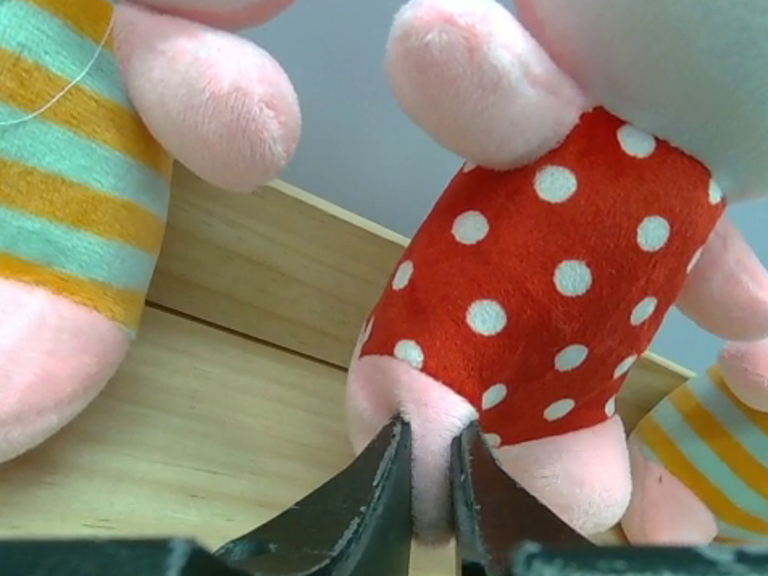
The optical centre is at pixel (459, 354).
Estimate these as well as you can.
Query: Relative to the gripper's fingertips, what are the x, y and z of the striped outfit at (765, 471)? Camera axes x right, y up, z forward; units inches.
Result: (4.5, -1.0, 3.1)
